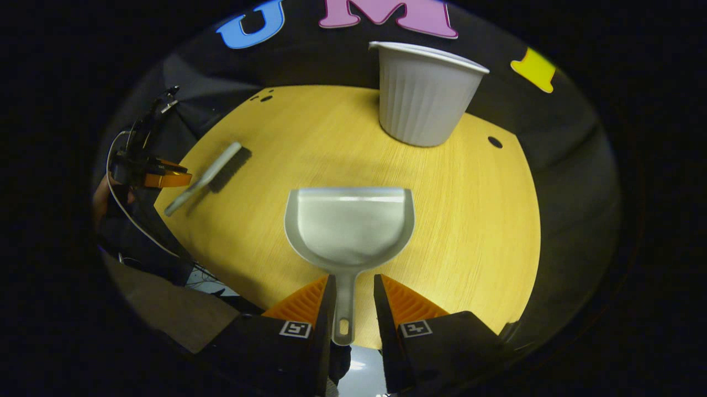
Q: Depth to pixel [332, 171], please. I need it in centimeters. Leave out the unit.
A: 35.4
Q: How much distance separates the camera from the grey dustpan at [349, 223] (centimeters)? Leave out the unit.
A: 28.8
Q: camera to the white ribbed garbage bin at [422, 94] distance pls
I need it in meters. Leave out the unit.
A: 0.236
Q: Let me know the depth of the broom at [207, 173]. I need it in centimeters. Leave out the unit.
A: 28.4
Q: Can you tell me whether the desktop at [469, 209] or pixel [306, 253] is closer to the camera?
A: pixel [306, 253]
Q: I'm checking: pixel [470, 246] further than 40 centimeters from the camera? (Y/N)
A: N
